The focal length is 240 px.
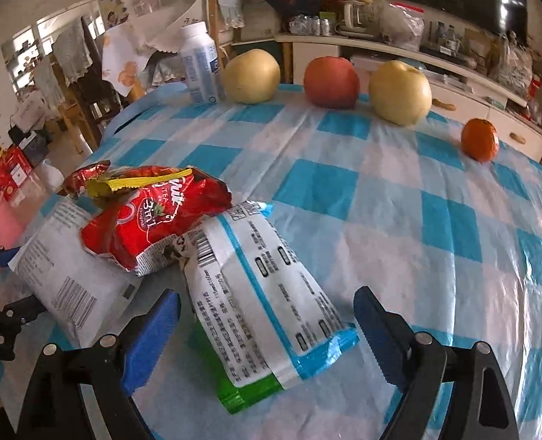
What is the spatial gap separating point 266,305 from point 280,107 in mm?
257

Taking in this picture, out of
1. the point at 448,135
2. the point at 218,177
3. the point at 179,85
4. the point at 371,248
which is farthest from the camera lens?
the point at 179,85

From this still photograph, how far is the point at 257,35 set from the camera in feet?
3.574

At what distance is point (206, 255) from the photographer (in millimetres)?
107

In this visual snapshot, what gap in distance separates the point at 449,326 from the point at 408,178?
125 millimetres

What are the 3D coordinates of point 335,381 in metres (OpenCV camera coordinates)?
(0.031, 0.077, 0.091)

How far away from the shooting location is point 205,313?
97mm

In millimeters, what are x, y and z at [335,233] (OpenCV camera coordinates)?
(41, 8, 147)

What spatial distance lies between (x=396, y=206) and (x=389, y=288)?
0.220 feet

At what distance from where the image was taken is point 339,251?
13.8 centimetres

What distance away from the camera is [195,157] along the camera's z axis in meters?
0.223

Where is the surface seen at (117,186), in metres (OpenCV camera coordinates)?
(-0.097, -0.022, 0.125)

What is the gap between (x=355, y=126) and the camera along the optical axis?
9.19 inches

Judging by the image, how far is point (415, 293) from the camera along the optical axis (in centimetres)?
11.4

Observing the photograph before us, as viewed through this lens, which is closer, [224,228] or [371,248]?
[224,228]

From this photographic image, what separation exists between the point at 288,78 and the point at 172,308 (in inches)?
54.63

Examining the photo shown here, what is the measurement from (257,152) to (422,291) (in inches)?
7.01

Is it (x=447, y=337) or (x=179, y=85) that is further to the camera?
(x=179, y=85)

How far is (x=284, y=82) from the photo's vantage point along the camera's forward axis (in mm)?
1221

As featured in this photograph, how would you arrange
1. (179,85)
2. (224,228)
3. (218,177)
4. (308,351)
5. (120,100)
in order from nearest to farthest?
(308,351)
(224,228)
(218,177)
(179,85)
(120,100)

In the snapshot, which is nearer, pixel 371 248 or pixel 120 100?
pixel 371 248

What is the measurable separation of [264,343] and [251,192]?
11.6 centimetres

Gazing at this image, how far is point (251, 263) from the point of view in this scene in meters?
0.104
